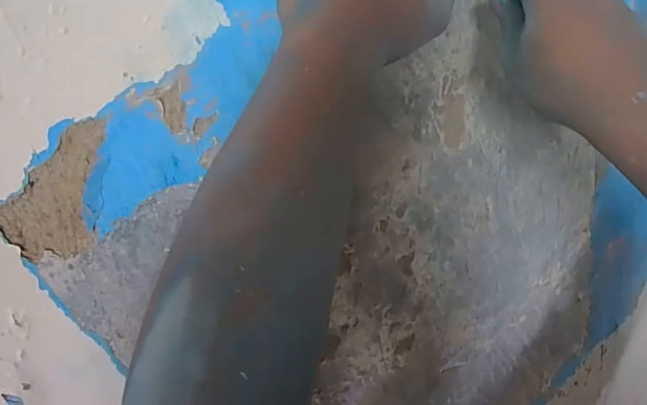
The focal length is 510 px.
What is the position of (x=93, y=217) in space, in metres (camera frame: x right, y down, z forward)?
(-0.121, 0.012, 0.247)

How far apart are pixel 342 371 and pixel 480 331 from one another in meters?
0.14

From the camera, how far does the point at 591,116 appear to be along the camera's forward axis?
8.84 inches

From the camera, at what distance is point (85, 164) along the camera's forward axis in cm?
24.1

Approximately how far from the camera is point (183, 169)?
26.8cm

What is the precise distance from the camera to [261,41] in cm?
27.4

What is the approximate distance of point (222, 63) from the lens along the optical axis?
265mm

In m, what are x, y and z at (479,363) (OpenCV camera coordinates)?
(0.134, 0.150, 0.433)

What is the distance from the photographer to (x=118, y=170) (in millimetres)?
250

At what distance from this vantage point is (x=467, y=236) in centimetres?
38.9

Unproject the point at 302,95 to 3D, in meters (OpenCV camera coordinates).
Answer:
(-0.010, -0.046, 0.221)

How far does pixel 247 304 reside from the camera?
188 millimetres

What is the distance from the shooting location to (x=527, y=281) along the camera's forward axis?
44.4cm

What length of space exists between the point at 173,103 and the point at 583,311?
1.579 ft

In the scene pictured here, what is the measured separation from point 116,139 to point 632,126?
10.18 inches

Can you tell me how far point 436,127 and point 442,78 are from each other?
3.5 centimetres
